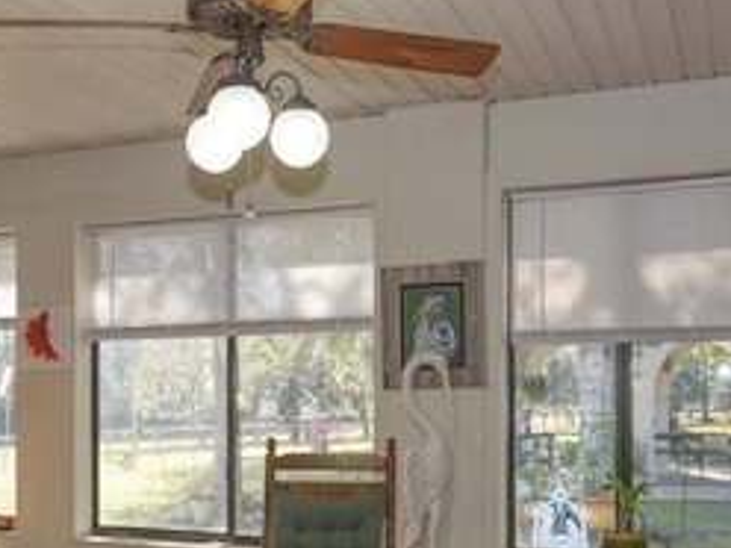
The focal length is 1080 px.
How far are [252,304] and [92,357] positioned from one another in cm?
86

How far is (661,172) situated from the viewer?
13.5ft

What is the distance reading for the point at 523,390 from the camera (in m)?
4.32

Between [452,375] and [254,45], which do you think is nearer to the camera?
[254,45]

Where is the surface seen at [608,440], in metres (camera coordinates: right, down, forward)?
(0.92, 0.64, 4.19)

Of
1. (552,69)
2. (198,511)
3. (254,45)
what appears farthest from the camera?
(198,511)

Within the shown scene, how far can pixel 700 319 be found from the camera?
4.07m

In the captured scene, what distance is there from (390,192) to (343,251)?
0.35 metres

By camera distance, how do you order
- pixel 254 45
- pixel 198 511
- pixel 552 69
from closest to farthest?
pixel 254 45, pixel 552 69, pixel 198 511

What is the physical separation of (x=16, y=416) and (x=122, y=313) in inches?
29.0

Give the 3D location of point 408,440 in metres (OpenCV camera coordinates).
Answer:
(0.16, 0.66, 4.28)

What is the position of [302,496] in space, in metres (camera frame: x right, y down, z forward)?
(-0.25, 0.86, 4.10)

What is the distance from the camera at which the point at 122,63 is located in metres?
3.72

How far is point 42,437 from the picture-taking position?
192 inches

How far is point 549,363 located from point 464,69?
6.02 feet

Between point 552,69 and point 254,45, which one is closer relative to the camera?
point 254,45

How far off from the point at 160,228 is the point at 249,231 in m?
0.44

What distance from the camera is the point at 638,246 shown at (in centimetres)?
418

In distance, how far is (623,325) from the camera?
4.15 meters

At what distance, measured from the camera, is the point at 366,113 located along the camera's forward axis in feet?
14.8

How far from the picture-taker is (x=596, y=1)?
3285 millimetres

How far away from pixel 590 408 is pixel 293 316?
1284 millimetres
